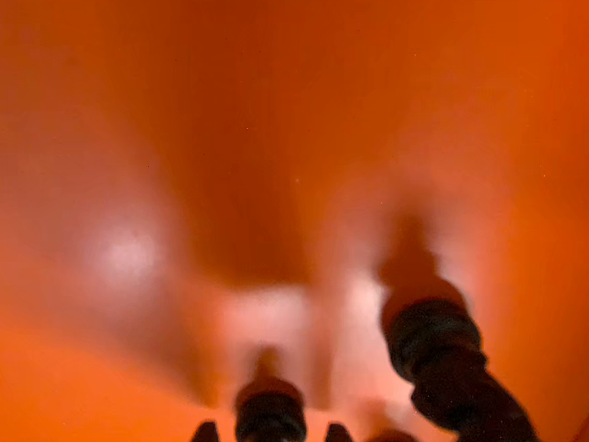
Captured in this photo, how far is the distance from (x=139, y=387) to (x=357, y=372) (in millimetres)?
47

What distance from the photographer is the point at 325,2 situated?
0.066 meters

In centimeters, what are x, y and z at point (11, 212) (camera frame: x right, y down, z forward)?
(-5.1, -0.2, 8.0)

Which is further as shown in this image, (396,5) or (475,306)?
(475,306)

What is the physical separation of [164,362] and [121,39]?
0.062m

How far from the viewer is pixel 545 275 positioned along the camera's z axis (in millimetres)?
92

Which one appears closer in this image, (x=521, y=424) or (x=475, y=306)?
(x=521, y=424)

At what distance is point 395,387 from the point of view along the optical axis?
4.10 inches

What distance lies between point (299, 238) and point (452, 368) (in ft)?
0.110

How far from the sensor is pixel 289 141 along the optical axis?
0.250 ft

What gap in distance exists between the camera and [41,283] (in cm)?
8.7

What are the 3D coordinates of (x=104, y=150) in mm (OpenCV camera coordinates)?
(-32, -11, 75)

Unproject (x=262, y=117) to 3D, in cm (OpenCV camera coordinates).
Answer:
(-0.5, -1.6, 7.4)

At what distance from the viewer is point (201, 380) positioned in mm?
101

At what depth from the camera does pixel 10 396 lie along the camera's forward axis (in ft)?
0.331

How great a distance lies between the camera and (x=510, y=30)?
6.9cm

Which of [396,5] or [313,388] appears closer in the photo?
[396,5]

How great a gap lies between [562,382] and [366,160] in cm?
6.8

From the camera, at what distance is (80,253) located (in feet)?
0.277
